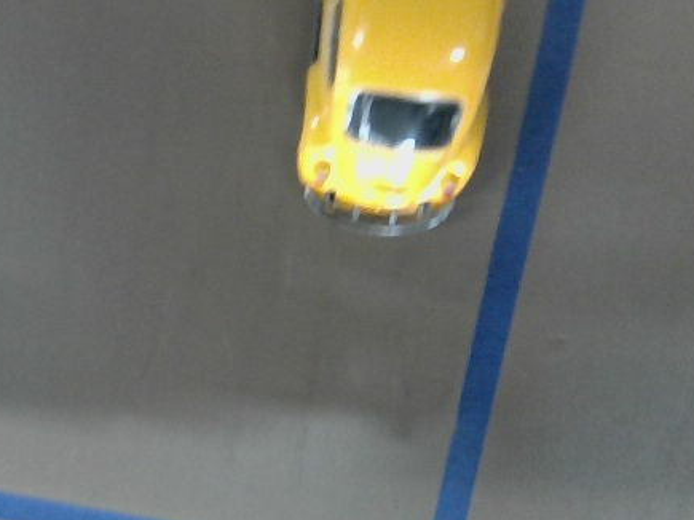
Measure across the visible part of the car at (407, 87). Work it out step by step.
True size ≈ 4.5 cm
Edges: (307, 74), (485, 97)
Size in pixels = sqrt((485 - 307)^2 + (97 - 74)^2) = 179 px
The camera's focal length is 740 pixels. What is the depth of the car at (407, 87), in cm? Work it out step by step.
Depth = focal length * true size / size in pixels = 740 * 4.5 / 179 = 18.6 cm
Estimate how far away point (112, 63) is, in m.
0.217
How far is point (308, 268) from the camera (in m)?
0.224
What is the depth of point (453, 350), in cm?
22.5
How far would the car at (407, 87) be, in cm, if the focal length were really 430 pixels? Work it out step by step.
Depth = focal length * true size / size in pixels = 430 * 4.5 / 179 = 10.8 cm
